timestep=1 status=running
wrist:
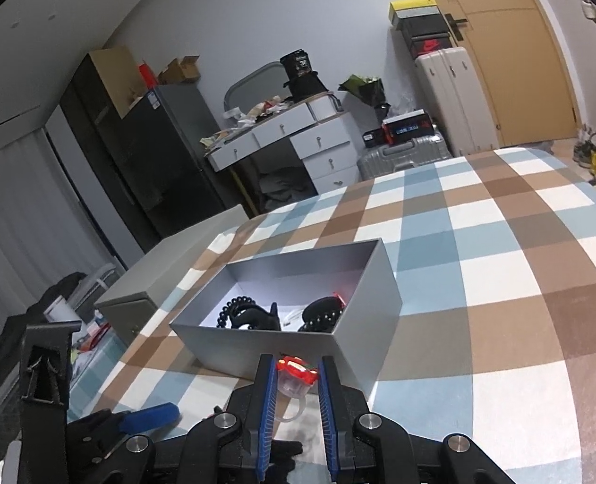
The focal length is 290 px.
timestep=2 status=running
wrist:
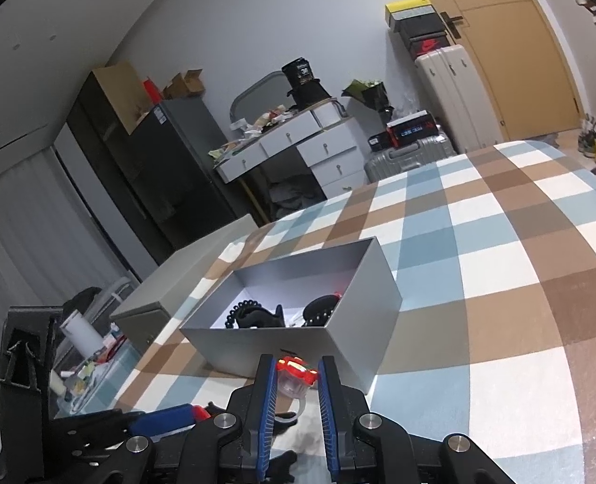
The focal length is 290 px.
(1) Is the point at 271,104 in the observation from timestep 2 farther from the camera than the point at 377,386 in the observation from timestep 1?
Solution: yes
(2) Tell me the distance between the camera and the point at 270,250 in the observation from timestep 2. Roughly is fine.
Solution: 55 centimetres
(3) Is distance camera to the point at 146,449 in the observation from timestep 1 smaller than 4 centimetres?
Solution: no
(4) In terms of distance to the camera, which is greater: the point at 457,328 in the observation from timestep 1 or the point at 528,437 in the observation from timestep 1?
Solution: the point at 457,328 in the observation from timestep 1
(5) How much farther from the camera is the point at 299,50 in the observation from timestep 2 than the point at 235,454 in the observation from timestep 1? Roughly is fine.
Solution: 174 centimetres
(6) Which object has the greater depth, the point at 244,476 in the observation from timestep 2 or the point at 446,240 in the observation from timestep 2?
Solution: the point at 446,240 in the observation from timestep 2
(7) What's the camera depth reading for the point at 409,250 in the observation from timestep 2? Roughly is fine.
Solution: 30 centimetres
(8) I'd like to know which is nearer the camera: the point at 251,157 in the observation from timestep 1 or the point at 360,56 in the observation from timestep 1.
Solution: the point at 360,56 in the observation from timestep 1
